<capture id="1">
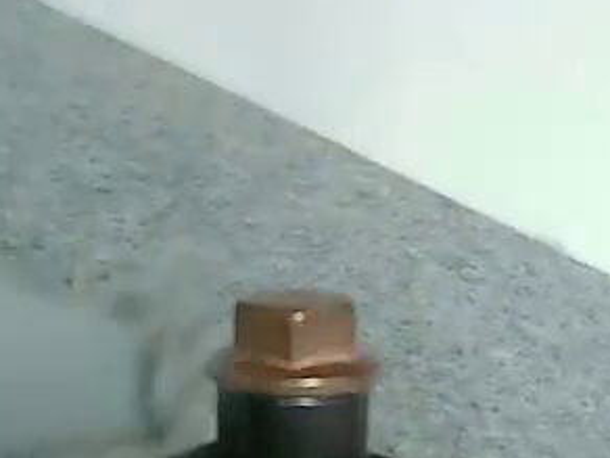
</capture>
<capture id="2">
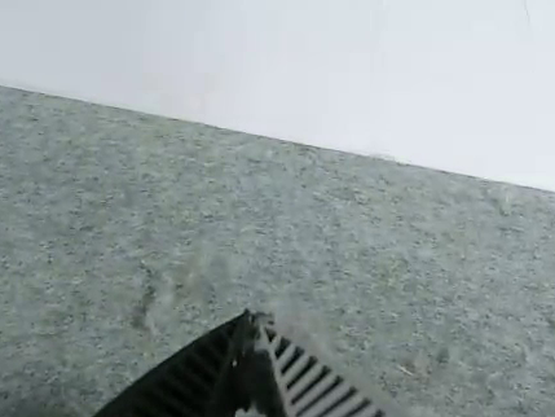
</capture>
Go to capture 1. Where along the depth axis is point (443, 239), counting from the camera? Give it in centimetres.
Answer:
47.5 cm.
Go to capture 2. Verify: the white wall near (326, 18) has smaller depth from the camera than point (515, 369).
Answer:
No
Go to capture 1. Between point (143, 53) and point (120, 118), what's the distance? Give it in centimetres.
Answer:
Straight line: 10.8 cm.
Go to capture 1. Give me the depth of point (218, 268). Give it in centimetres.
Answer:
The depth is 40.9 cm.
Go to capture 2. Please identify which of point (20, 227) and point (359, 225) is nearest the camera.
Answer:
The closer one is point (20, 227).
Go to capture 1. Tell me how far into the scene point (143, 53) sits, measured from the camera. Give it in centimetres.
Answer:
I'd say 62.2 cm.
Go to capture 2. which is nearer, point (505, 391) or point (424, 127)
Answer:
It looks like point (505, 391) is nearer.
